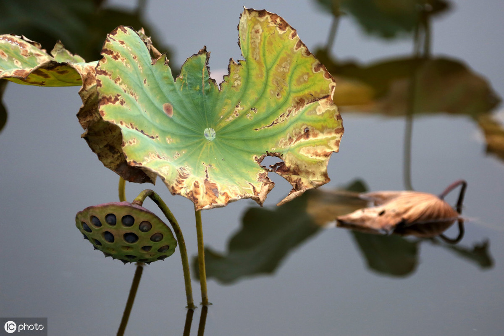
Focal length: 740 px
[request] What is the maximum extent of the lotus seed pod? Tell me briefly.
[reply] That's around 99 mm.
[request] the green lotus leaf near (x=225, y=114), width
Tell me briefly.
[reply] 241 mm wide.
